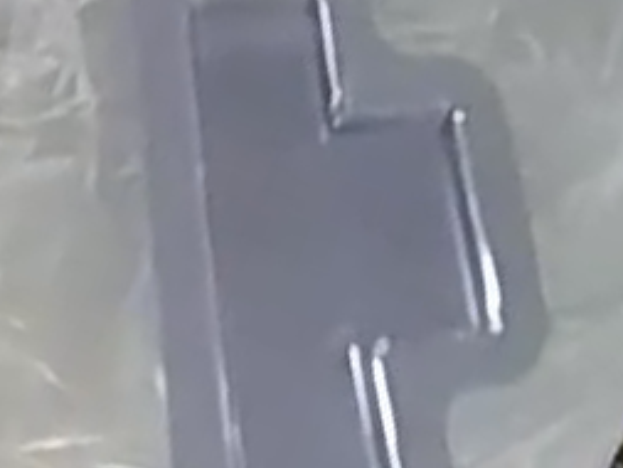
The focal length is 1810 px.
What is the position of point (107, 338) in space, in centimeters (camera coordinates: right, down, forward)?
(-4.1, 2.1, 36.3)

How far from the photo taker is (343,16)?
1.358 feet

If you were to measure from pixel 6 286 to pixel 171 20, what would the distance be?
0.080 metres

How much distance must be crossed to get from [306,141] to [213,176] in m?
0.023

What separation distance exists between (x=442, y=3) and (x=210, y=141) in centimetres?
6.9

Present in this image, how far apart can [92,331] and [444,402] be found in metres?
0.071

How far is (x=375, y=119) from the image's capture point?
1.314ft

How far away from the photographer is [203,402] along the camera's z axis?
1.193 feet

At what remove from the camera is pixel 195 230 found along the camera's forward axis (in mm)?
382

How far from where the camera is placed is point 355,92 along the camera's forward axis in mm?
403

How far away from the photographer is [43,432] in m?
0.356

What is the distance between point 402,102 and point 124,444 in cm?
10.1

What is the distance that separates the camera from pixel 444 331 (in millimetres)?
374

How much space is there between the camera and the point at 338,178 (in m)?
0.393

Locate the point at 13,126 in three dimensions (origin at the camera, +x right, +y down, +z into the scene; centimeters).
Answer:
(-6.3, -2.3, 38.1)

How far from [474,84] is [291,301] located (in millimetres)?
69

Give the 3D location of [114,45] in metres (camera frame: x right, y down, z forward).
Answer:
(-0.043, -0.042, 0.398)

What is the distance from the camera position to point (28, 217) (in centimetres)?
36.7
